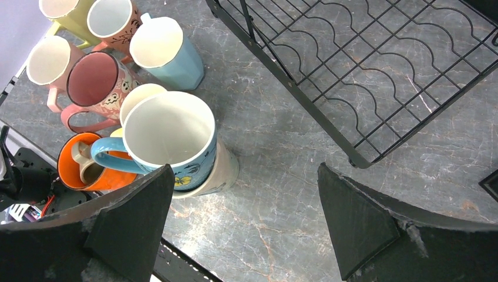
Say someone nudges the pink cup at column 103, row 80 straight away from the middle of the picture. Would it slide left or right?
left
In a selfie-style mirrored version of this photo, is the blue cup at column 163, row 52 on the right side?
yes
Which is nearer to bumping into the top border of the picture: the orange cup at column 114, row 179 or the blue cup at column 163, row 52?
the blue cup
